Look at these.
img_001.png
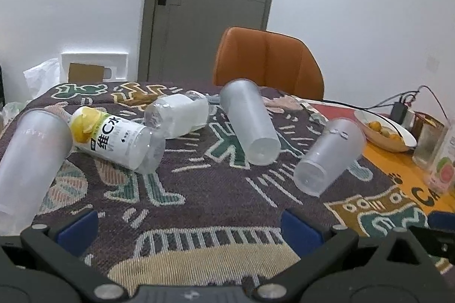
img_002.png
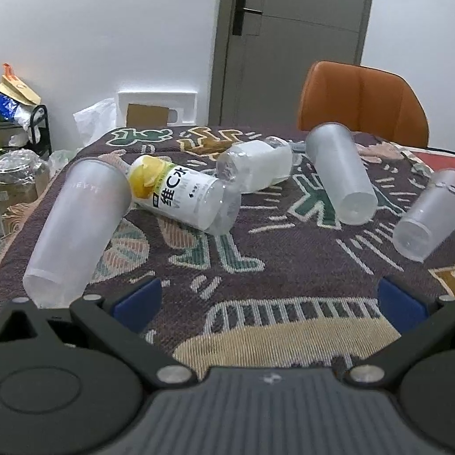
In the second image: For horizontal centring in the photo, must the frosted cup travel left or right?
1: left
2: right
2
